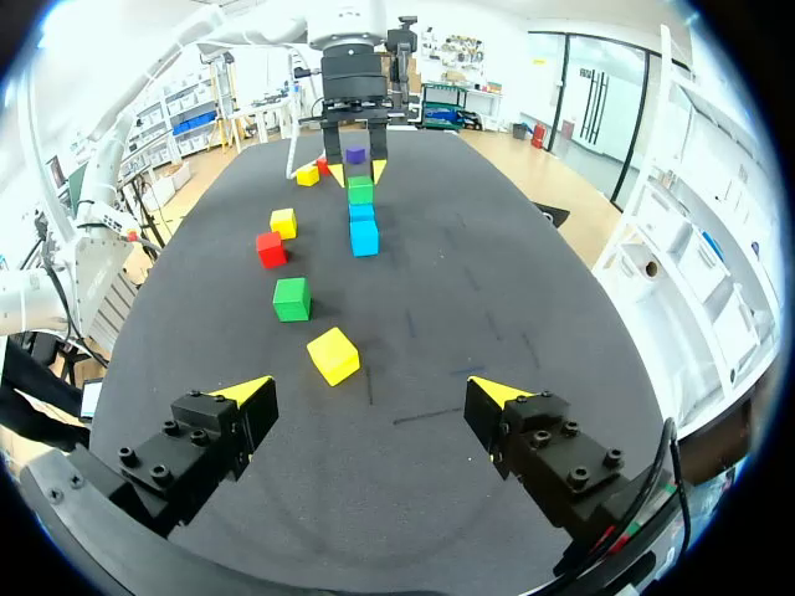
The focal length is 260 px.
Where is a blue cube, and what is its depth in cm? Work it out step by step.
Pixel: (363, 230)
Opposite edges: (364, 221), (364, 256)
Span in pixels = 256 − 221 = 35 px
Actual span ≈ 4.2 cm
Distance from the camera = focal length × actual span ÷ span in pixels = 260 × 4.2 ÷ 35 = 31.2 cm
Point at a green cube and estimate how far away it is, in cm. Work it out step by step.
Pixel: (291, 294)
Opposite edges: (291, 278), (291, 320)
Span in pixels = 320 − 278 = 42 px
Actual span ≈ 4.1 cm
Distance from the camera = focal length × actual span ÷ span in pixels = 260 × 4.1 ÷ 42 = 25.4 cm
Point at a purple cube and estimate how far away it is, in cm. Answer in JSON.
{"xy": [354, 154], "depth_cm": 50.1}
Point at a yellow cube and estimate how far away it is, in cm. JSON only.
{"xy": [332, 353], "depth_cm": 19.3}
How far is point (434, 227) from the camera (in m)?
0.352
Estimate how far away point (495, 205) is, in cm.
40.3
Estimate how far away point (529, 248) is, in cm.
32.8
